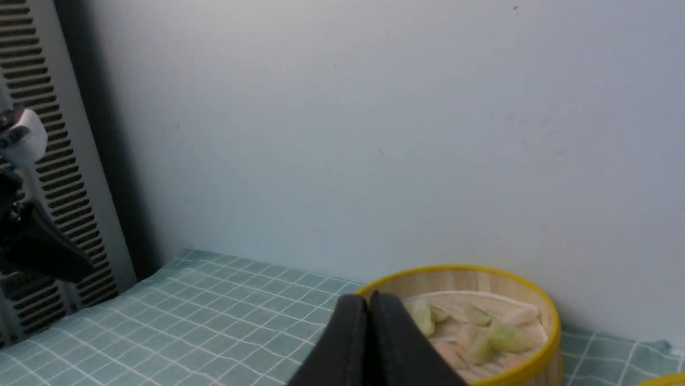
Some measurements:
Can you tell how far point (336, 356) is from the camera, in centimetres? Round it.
9cm

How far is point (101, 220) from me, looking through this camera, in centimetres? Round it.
105cm

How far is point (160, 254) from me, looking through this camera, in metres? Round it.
1.25m

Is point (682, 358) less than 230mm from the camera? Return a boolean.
False

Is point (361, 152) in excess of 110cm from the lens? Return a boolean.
False

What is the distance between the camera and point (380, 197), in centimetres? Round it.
75cm

